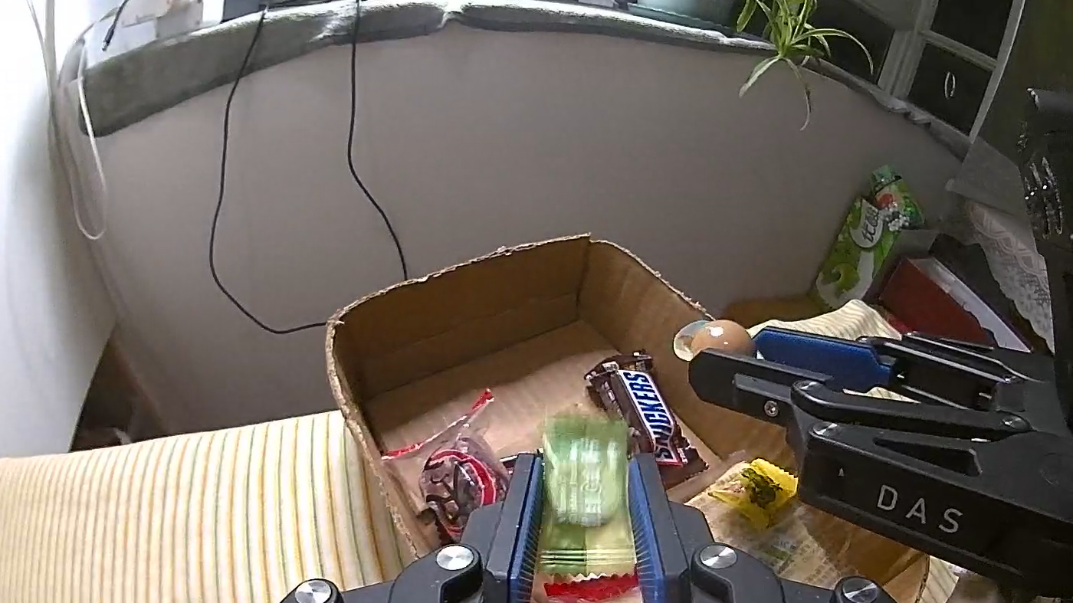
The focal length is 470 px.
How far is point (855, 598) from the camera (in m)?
0.062
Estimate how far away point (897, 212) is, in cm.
67.0
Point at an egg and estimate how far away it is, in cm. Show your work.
Position in the image: (714, 338)
Endpoints: (673, 343), (750, 334)
Span in the image = sqrt((750 - 673)^2 + (343 - 334)^2) = 78 px
Actual span ≈ 3.0 cm
Distance from the camera = focal length * actual span / span in the image = 470 * 3.0 / 78 = 18.1 cm
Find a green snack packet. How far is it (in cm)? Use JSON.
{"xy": [584, 482], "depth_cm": 11.8}
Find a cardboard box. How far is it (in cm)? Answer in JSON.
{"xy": [473, 306], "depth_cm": 25.3}
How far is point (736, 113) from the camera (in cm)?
54.6
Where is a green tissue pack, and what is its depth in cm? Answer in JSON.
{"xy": [871, 237], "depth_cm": 72.6}
